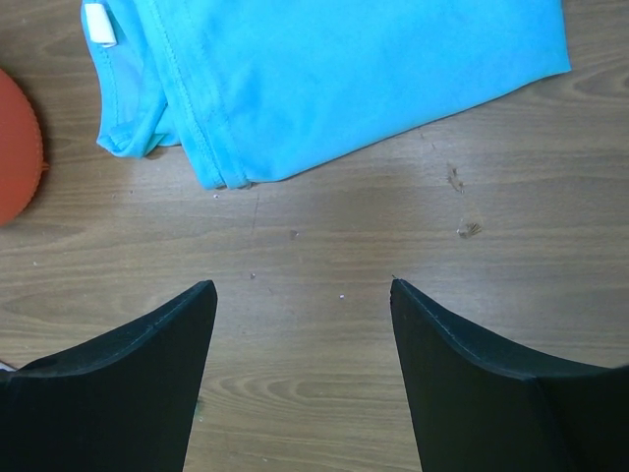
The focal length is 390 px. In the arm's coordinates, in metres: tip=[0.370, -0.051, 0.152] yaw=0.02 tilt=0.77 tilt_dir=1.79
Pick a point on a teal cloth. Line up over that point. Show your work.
Teal cloth: at (269, 88)
Going straight down, the gripper lands at: (345, 242)
Gap right in the picture ≈ -0.049 m
Gap up in the picture ≈ 0.107 m
Picture right, in the arm's axes = (cos(yaw), sin(yaw)) = (cos(0.02), sin(0.02)) = (1.000, 0.020)
Picture up, in the arm's axes = (-sin(yaw), cos(yaw)) = (-0.020, 1.000)
Move = gap right · picture right + gap up · picture up = -0.049 · (1.000, 0.020) + 0.107 · (-0.020, 1.000) = (-0.051, 0.106) m
New position = tip + move = (0.370, -0.051) + (-0.051, 0.106) = (0.319, 0.055) m
Distance to move = √((-0.051)² + 0.106²) = 0.118 m
Lined up to begin with (within 0.02 m)? 0.118 ≥ 0.02, so no
